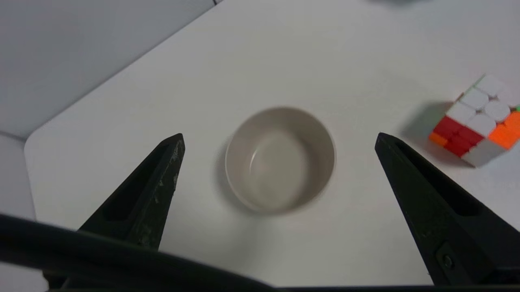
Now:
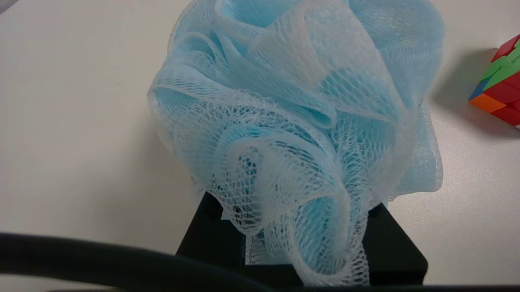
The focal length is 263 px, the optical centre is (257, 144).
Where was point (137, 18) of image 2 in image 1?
[207, 71]
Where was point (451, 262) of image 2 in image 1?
[405, 252]
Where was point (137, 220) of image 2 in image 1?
[189, 199]
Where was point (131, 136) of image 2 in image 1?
[193, 145]
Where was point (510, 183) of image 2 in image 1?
hidden
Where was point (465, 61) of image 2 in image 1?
[428, 109]
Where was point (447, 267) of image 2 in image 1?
[401, 256]
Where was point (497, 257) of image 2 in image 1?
hidden
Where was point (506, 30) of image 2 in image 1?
[460, 90]
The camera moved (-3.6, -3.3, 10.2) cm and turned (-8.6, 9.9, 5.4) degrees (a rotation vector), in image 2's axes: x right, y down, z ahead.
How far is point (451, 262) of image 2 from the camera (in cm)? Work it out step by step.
In image 1: (405, 252)
Lens distortion: small
With the camera's turn undone = (405, 252) rotated by (8.6, -9.9, -5.4) degrees = (352, 191)
Disparity in x = 352 − 451 = -99 px
Pixels from centre = 352 − 257 = 95 px
Depth = (focal length × move right − pixels from centre × move ahead) / disparity = (263 × (-3.6) − 95 × 10.2) / (-99) = (-946.8 − 969) / (-99) = -1915.8 / (-99) = 19.4 cm
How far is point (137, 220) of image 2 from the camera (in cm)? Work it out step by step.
In image 1: (189, 199)
Lens distortion: small
With the camera's turn undone = (189, 199) rotated by (8.6, -9.9, -5.4) degrees = (144, 169)
Disparity in y = 169 − 220 = -51 px
Pixels from centre = 169 − 144 = 25 px
Depth = (focal length × move down − pixels from centre × move ahead) / disparity = (263 × (-3.3) − 25 × 10.2) / (-51) = (-867.9 − 255) / (-51) = -1122.9 / (-51) = 22.0 cm
